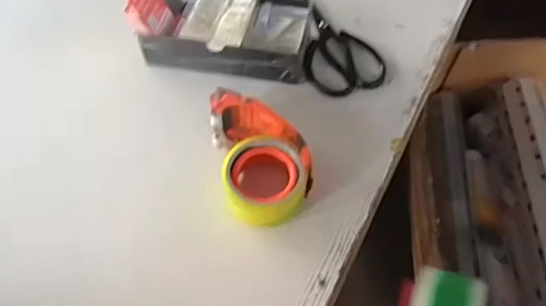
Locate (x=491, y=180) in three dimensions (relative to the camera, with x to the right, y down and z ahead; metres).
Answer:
(0.475, 0.059, 1.053)

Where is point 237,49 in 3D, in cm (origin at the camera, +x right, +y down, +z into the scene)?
(-4.5, -13.2, 60.6)

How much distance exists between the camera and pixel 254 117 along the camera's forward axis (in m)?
0.583

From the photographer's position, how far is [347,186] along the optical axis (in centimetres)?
55.0

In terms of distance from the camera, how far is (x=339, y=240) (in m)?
0.515

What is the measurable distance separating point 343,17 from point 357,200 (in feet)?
1.061

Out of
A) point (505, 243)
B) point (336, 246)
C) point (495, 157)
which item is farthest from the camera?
point (495, 157)

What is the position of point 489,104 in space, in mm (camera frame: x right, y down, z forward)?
(503, -113, 1121)

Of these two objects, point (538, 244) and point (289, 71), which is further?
point (538, 244)

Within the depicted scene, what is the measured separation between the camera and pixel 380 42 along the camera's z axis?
2.253ft

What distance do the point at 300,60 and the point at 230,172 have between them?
0.187m

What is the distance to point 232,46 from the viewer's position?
600mm

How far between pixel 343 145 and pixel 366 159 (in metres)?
0.034

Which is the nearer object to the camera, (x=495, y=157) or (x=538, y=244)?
(x=538, y=244)

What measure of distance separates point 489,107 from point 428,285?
2.866 feet

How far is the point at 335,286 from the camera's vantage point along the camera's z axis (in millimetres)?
494

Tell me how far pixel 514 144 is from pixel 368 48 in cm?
52.0

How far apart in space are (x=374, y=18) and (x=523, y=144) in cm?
47.7

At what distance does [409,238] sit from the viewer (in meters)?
1.099

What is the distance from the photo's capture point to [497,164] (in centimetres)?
106.3

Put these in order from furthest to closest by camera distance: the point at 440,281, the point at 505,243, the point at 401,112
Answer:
the point at 505,243 > the point at 401,112 > the point at 440,281

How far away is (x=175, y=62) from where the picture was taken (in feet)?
2.117
